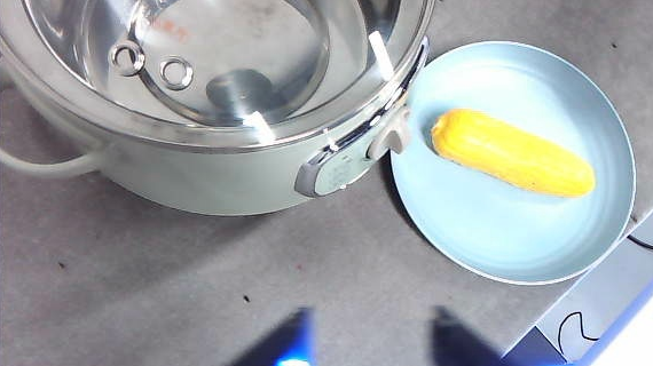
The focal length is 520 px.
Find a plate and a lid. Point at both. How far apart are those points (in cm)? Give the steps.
Plate: at (511, 235), depth ≈ 40.9 cm
Lid: at (264, 44), depth ≈ 38.6 cm
Offset in the image plane ≈ 23.7 cm
Depth offset = 40.9 − 38.6 = 2.3 cm
Total distance = √(offset in the image plane² + depth offset²) = √(23.7² + 2.3²) = 23.8 cm
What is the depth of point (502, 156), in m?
0.397
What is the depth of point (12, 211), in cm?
36.1
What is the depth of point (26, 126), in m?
0.378
